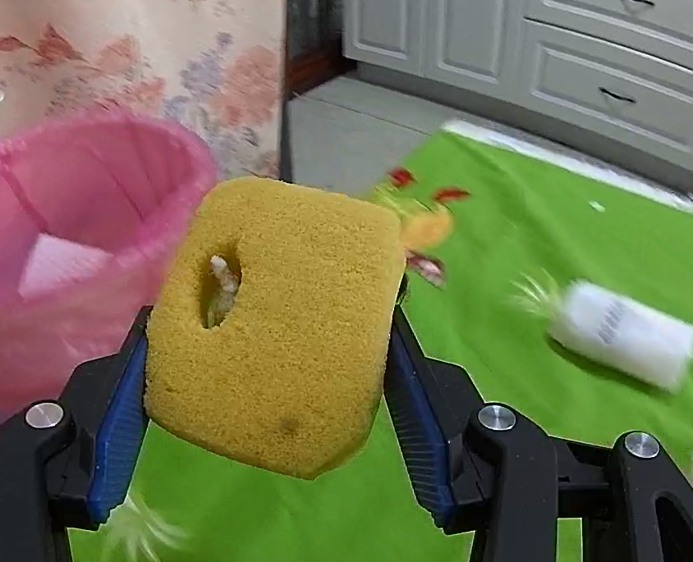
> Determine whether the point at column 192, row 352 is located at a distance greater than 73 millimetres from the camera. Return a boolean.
true
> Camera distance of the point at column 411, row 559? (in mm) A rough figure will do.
212 millimetres
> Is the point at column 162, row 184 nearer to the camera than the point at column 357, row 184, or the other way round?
the point at column 162, row 184
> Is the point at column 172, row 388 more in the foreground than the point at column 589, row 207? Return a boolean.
true
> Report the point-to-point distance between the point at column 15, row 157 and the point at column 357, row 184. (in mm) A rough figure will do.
1216 millimetres
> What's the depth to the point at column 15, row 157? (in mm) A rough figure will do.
349 millimetres
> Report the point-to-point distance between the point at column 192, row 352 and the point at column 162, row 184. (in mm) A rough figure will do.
318 millimetres
